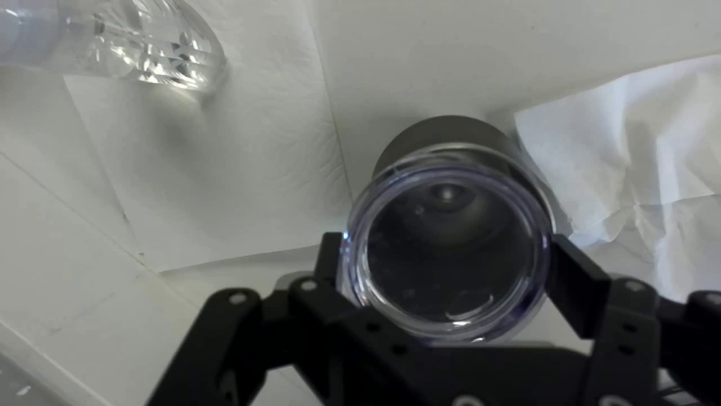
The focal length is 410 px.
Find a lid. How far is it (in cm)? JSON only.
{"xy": [444, 263], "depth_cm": 18.3}
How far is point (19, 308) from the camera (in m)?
0.256
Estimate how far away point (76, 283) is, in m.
0.288
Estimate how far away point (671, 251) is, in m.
0.260
